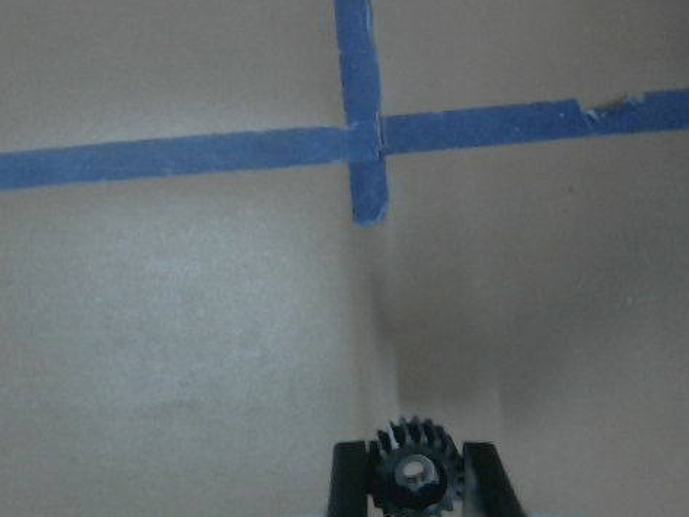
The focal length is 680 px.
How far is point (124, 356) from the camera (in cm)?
19.0
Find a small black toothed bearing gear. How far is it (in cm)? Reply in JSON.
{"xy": [417, 466], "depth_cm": 14.9}
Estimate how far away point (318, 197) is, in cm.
18.0
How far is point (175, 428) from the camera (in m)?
0.19
